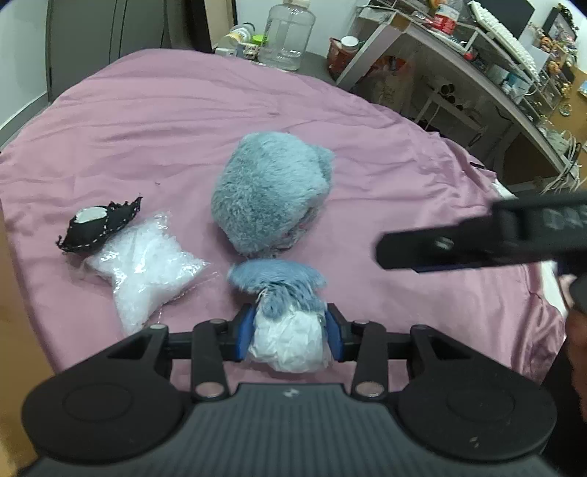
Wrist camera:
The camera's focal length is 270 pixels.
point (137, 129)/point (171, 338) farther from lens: Point (137, 129)
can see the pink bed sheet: 1
